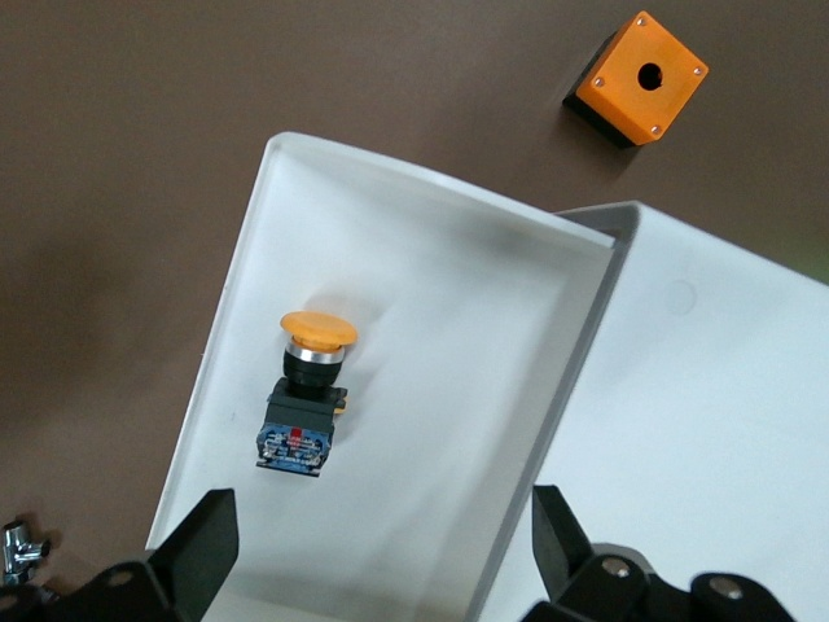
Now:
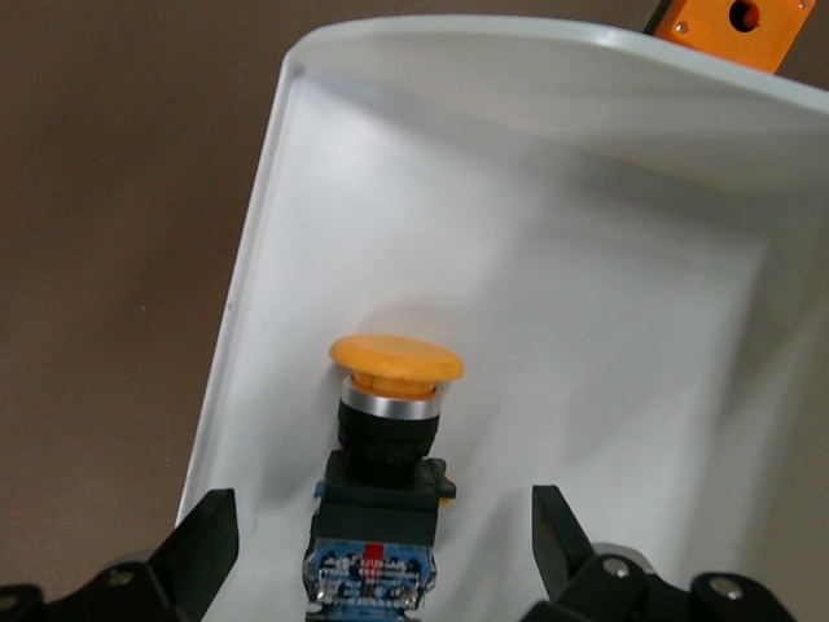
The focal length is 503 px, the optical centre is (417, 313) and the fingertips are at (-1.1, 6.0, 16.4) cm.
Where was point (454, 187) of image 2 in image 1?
[372, 226]
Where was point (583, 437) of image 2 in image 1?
[438, 384]
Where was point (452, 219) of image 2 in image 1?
[369, 246]
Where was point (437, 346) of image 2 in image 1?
[345, 322]
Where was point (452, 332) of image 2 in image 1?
[360, 314]
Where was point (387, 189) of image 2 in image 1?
[330, 225]
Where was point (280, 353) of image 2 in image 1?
[255, 317]
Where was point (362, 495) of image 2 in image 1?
[293, 402]
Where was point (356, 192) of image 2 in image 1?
[310, 225]
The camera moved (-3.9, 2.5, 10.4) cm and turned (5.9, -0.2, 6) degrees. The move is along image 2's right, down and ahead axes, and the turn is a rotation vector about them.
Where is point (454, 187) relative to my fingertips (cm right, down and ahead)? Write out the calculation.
Same point in image 1: (372, 226)
Lens distortion: small
With the camera's turn undone = (372, 226) rotated by (-5.9, 0.2, -6) degrees = (368, 284)
Parallax in y = 284 - 187 = 97 px
Pixels from centre = 284 - 313 = -29 px
Depth = (focal length * move down - pixels from centre * move ahead) / parallax = (503 * 2.5 - (-29) * 10.4) / 97 = (1257.5 - (-301.6)) / 97 = 1559.1 / 97 = 16.1 cm
Right of the camera = (x - centre x) * depth / focal length = (454 - 417) * 16.1 / 503 = 1.2 cm
Down from the camera = (y - centre y) * depth / focal length = (187 - 313) * 16.1 / 503 = -4.0 cm
From the fingertips = (right, down, depth) - fingertips = (1.2, -4.0, 16.1) - (-1.1, 6.0, 16.4) = (2.3, -10.0, -0.3) cm
Between the fingers? no
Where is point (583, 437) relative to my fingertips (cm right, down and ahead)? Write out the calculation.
Same point in image 1: (438, 384)
Lens distortion: small
With the camera's turn undone = (438, 384) rotated by (-5.9, 0.2, -6) degrees = (450, 435)
Parallax in x = 450 - 583 = -133 px
Pixels from centre = 450 - 417 = 33 px
Depth = (focal length * move right - pixels from centre * move ahead) / parallax = (503 * (-3.9) - 33 * 10.4) / (-133) = (-1961.7 - 343.2) / (-133) = -2304.9 / (-133) = 17.3 cm
Right of the camera = (x - centre x) * depth / focal length = (583 - 417) * 17.3 / 503 = 5.7 cm
Down from the camera = (y - centre y) * depth / focal length = (437 - 313) * 17.3 / 503 = 4.3 cm
From the fingertips = (right, down, depth) - fingertips = (5.7, 4.3, 17.3) - (-1.1, 6.0, 16.4) = (6.8, -1.7, 0.9) cm
Between the fingers? no
